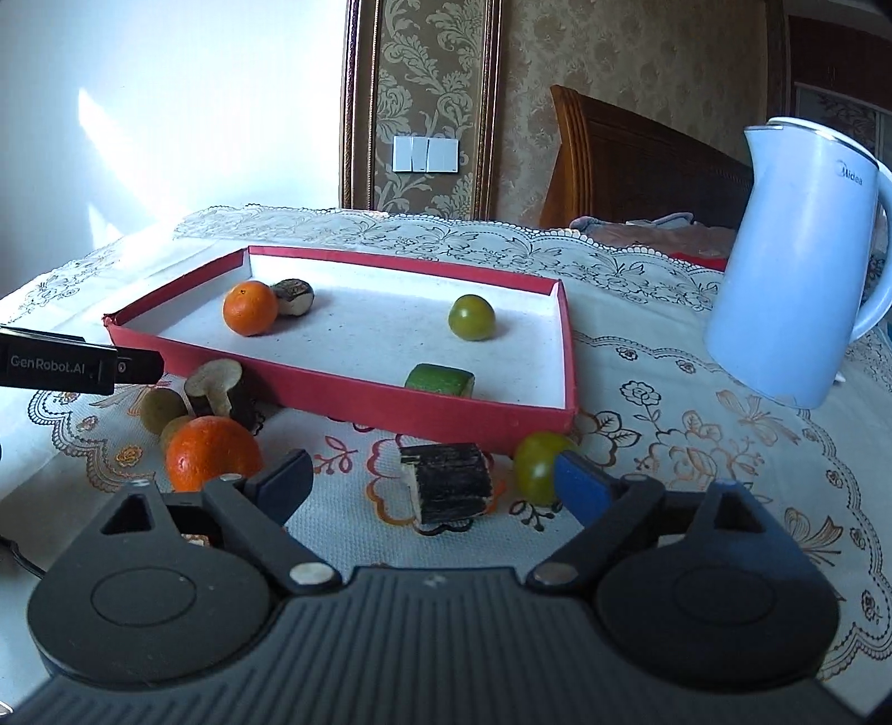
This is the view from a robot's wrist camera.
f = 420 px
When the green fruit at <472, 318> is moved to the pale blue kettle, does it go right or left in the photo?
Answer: Right
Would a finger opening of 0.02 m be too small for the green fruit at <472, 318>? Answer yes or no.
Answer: Yes
